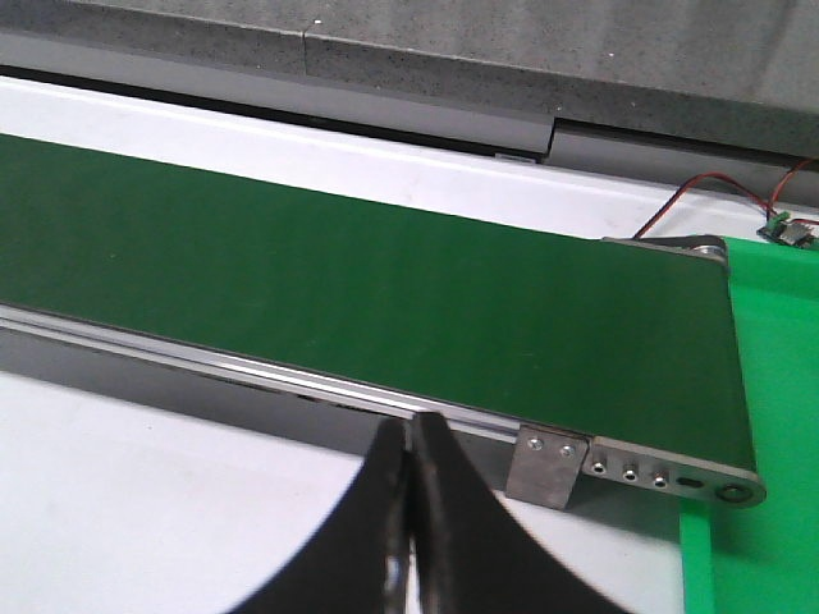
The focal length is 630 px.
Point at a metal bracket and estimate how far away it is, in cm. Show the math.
Location: (550, 454)
Edges: (513, 458), (578, 474)
Size in pixels = √((578 - 513)² + (474 - 458)²) = 67 px
Real size ≈ 3.3 cm
Distance = focal length × real size / size in pixels = 630 × 3.3 / 67 = 31.0 cm
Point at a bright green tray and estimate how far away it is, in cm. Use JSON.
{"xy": [749, 566], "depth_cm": 32.9}
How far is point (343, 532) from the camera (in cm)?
7.6
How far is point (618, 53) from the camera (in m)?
0.543
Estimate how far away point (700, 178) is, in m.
0.543
